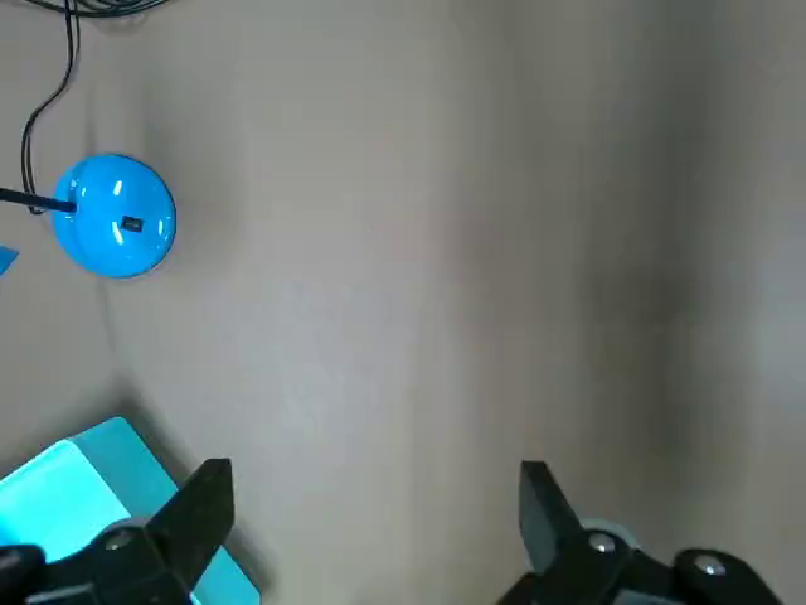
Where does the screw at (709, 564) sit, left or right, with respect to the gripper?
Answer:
Right for the screw at (709, 564).
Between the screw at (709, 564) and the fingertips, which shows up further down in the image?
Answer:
In the image, the screw at (709, 564) appears further down.
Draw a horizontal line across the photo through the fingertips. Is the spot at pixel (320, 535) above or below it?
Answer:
In the photo, the spot at pixel (320, 535) is below the fingertips.
